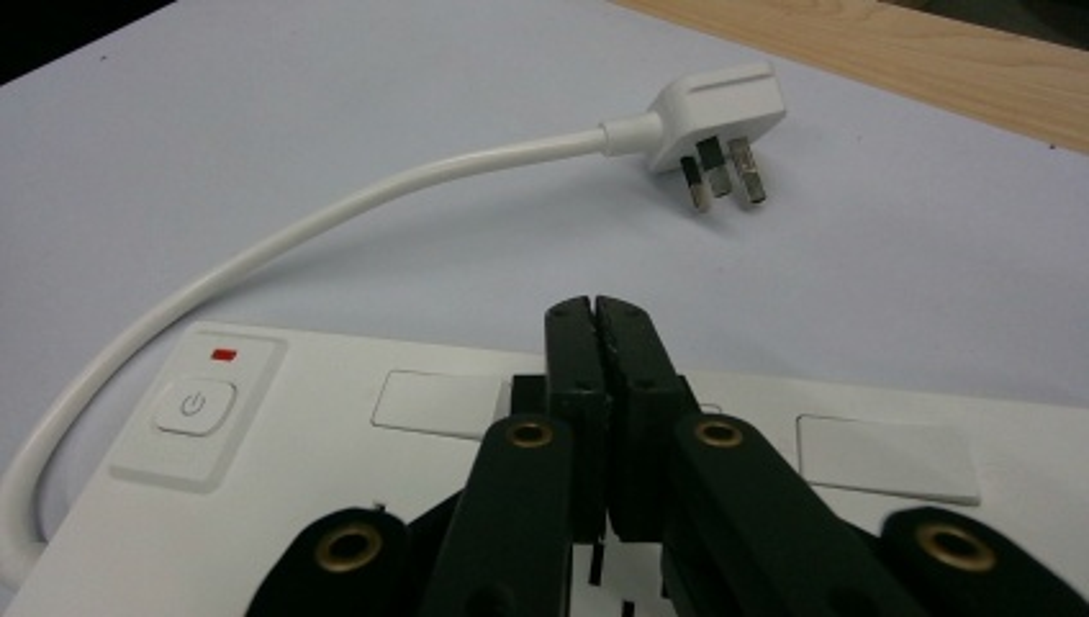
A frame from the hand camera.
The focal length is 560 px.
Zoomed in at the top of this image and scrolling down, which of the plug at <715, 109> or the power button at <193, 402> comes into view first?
the plug
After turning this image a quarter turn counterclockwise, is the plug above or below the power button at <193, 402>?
above
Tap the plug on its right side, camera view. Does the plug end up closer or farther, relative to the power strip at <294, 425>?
closer
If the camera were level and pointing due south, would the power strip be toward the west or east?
east
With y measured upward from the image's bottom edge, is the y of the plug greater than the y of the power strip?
yes
